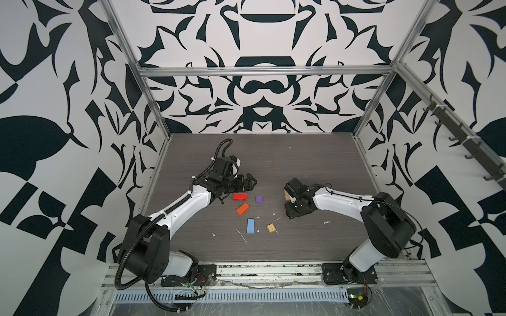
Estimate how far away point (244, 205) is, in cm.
92.5
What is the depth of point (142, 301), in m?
0.704
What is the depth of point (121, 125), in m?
0.856
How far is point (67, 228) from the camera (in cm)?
60.0
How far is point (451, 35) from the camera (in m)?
0.683
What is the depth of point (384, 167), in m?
1.019
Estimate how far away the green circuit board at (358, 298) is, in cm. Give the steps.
Opposite edges: (348, 299), (368, 297)
Real size ≈ 7.4 cm
Apparent size = √((368 − 348)² + (299 − 297)²) = 20 px
Focal length ≈ 200 px
Depth = focal length × real size / apparent size = 200 × 7.4 / 20 = 74.0 cm
